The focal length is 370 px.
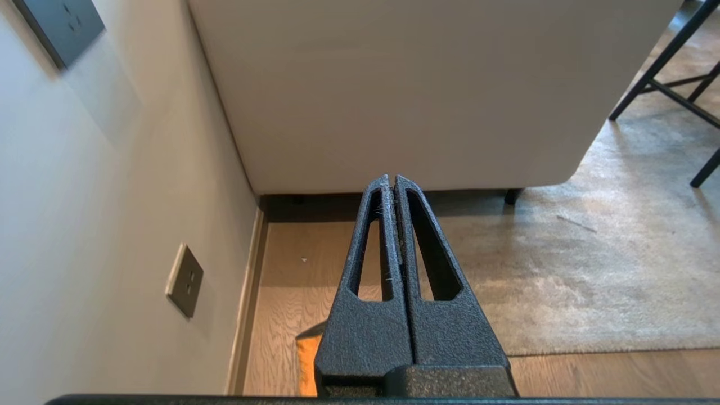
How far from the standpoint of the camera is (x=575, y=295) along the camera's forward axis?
0.935m

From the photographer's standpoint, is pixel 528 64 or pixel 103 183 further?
pixel 528 64

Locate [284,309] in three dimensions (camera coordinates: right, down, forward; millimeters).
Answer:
(-188, 251, 916)

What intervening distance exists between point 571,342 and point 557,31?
0.682m

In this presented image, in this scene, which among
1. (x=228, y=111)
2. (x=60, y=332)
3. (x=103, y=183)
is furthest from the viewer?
(x=228, y=111)

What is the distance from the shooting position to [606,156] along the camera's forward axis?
4.143ft

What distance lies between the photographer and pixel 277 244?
3.404 ft

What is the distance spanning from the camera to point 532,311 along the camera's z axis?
0.906 metres

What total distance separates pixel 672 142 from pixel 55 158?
1717 millimetres

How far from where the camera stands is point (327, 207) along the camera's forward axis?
3.686 feet

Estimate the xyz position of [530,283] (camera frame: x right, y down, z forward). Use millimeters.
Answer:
(443, 195, 955)

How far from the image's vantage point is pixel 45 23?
11.78 inches

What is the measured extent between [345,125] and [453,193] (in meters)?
0.500

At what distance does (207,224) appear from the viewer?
658 mm

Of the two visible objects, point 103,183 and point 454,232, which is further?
point 454,232

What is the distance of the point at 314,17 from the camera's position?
0.609 metres

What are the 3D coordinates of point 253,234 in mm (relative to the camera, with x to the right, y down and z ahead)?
(-281, 67, 973)

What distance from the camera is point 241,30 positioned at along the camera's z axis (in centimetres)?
61.9

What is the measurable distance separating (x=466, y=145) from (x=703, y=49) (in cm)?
174.9

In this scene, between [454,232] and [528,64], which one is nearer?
[528,64]

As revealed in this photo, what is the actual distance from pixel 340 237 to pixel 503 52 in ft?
2.029

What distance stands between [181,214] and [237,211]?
0.928 feet

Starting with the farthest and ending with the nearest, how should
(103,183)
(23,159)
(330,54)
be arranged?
(330,54)
(103,183)
(23,159)
